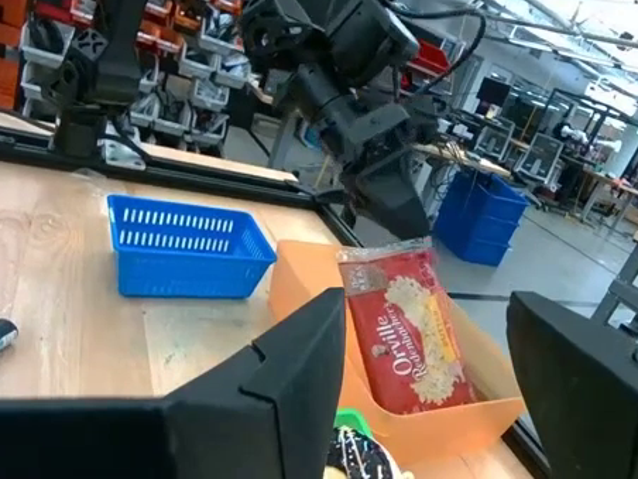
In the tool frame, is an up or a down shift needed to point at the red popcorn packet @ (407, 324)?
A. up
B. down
B
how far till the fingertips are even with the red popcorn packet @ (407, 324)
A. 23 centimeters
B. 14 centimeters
A
